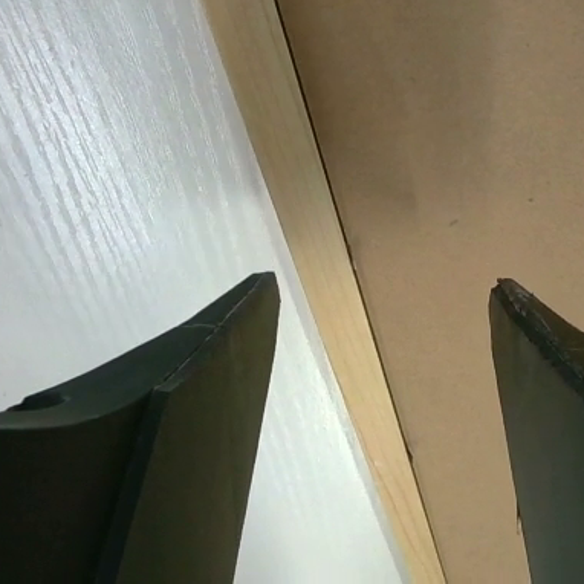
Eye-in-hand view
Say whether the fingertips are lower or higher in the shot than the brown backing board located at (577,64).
lower

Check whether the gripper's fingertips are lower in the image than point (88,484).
no

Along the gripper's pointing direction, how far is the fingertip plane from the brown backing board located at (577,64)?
about 54 mm

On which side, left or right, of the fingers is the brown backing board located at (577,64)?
right

